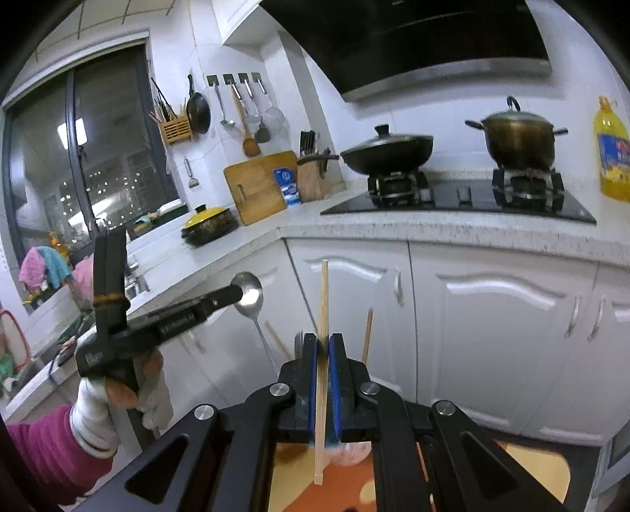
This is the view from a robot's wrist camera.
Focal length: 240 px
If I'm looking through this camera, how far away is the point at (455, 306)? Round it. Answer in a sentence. The camera is 0.50 m from the point at (455, 306).
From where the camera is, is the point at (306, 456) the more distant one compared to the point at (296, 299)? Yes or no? no
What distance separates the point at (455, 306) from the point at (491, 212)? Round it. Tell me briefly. About 0.23 m.
